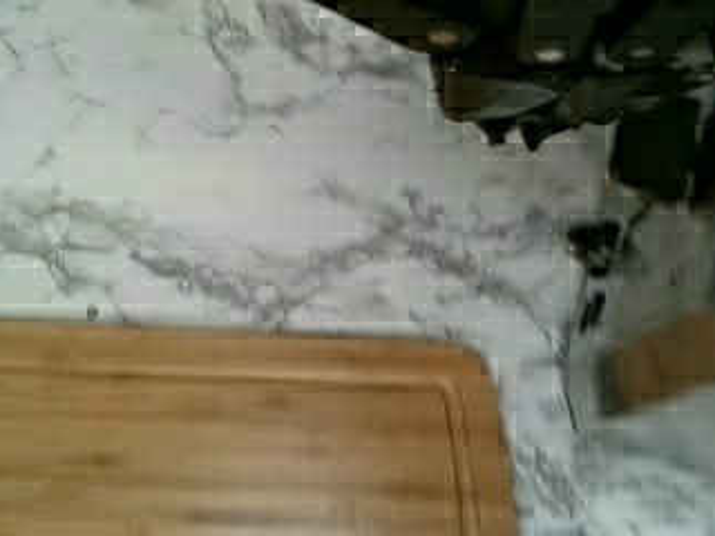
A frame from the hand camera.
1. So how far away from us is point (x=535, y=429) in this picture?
About 34.7 centimetres
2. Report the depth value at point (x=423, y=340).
About 36.2 centimetres
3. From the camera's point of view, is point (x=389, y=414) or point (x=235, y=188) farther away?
Point (x=235, y=188)
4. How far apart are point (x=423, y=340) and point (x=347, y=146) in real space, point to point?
About 12.1 centimetres
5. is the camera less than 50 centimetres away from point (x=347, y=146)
Yes
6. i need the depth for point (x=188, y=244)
About 38.1 centimetres
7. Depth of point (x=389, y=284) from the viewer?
About 37.2 centimetres
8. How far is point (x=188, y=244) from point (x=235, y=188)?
About 4.1 centimetres
